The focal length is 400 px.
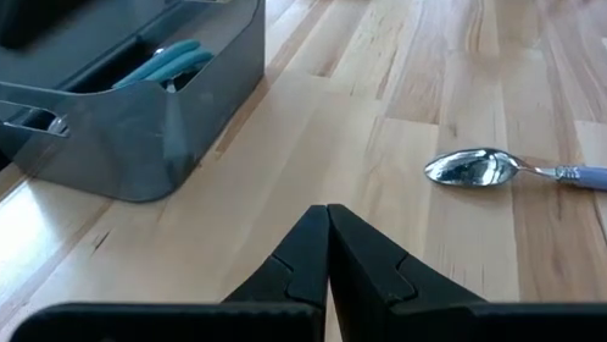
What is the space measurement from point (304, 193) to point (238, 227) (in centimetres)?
4.4

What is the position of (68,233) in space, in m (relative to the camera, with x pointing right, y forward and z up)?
(-0.132, 0.219, -0.035)

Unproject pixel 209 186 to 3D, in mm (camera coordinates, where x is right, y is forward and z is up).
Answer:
(-58, 243, -9)

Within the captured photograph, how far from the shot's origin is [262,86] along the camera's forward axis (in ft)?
1.071

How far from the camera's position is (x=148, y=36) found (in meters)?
0.360

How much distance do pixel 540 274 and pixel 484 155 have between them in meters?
0.077

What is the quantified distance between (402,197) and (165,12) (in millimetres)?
273

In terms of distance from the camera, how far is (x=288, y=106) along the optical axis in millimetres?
302

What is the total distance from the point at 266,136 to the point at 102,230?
11.9 centimetres

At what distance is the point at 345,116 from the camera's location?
0.951 feet

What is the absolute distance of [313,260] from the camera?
7.2 cm

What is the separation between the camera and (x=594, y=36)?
36.7 centimetres

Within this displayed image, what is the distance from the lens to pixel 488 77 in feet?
1.055

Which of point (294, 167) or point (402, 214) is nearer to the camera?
point (402, 214)

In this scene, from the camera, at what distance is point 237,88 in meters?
0.289

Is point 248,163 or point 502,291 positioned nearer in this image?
point 502,291

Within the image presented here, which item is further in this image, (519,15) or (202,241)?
(519,15)
